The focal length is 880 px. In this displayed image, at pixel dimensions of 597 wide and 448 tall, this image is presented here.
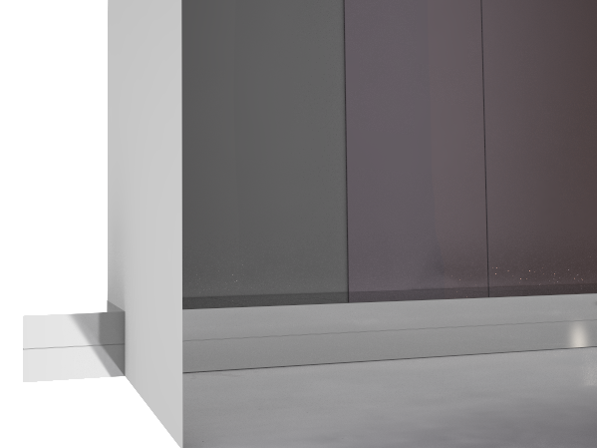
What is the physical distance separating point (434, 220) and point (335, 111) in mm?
967

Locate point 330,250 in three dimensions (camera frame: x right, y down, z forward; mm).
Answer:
(202, 169, 5580)

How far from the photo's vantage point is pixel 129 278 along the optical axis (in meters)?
4.04

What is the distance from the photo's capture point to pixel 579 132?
241 inches

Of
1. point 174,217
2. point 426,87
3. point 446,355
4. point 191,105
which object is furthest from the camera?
point 426,87

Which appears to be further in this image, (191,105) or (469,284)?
(469,284)

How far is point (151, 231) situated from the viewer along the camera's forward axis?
129 inches

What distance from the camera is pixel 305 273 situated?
5.53m

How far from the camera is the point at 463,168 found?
5841mm

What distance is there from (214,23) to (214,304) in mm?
1843

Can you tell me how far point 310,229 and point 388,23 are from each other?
1.45 m

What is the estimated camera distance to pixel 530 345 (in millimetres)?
4809

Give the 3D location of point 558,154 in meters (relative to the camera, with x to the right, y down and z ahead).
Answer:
(1.82, -0.49, 6.05)

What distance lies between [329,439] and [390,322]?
6.23 ft

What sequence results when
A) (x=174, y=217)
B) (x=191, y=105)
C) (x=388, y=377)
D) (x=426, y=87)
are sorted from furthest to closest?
(x=426, y=87)
(x=191, y=105)
(x=388, y=377)
(x=174, y=217)

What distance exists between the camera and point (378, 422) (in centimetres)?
296

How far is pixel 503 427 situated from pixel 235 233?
9.35 feet

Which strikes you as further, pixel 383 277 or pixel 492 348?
pixel 383 277

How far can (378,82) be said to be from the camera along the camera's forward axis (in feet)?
18.6

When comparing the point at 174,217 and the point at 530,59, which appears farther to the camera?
the point at 530,59

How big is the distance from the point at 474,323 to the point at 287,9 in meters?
2.30

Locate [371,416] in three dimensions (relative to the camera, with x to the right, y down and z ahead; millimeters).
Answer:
(252, 663, 3065)

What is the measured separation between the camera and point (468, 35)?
5.88m
